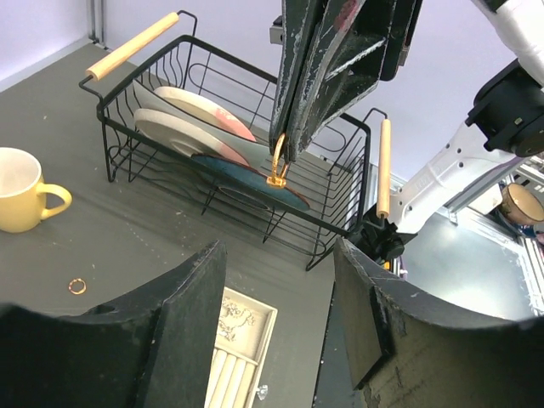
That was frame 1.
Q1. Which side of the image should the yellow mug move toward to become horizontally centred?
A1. right

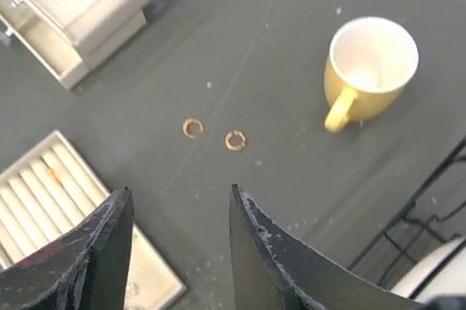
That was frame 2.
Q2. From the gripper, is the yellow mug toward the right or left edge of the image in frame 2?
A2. right

